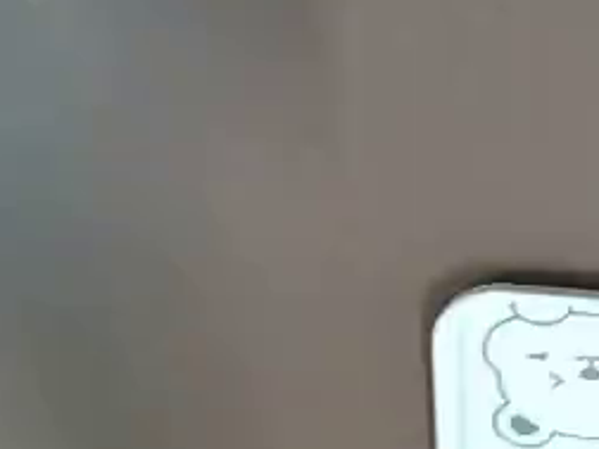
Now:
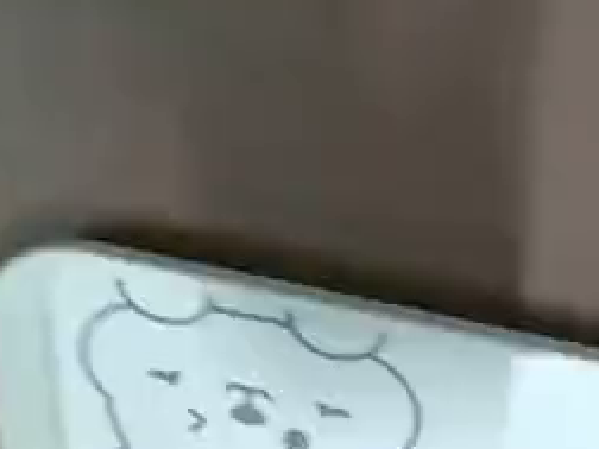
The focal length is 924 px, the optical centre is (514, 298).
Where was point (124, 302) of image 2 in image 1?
[514, 315]
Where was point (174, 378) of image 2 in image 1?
[543, 357]
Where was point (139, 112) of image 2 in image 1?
[529, 204]
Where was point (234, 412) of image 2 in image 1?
[581, 373]
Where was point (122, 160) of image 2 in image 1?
[516, 232]
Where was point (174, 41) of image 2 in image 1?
[554, 163]
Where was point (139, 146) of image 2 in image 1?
[527, 223]
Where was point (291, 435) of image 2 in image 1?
out of view
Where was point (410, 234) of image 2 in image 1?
out of view
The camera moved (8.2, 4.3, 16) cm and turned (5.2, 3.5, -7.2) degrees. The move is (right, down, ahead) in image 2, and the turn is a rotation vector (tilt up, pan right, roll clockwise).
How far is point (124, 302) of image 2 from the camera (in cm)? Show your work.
Same point in image 1: (514, 315)
Lens distortion: small
With the camera's turn undone = (514, 315) rotated by (-5.2, -3.5, 7.2) degrees = (450, 395)
Parallax in x = 450 - 124 = 326 px
Pixels from centre = 450 - 514 = -64 px
Depth = (focal length · move right - pixels from centre · move ahead) / parallax = (924 · 8.2 - (-64) · 16) / 326 = (7576.8 - (-1024)) / 326 = 8600.8 / 326 = 26.4 cm
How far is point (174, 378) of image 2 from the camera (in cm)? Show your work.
Same point in image 1: (543, 357)
Lens distortion: small
With the camera's turn undone = (543, 357) rotated by (-5.2, -3.5, 7.2) degrees = (474, 441)
Parallax in x = 474 - 174 = 300 px
Pixels from centre = 474 - 514 = -40 px
Depth = (focal length · move right - pixels from centre · move ahead) / parallax = (924 · 8.2 - (-40) · 16) / 300 = (7576.8 - (-640)) / 300 = 8216.8 / 300 = 27.4 cm
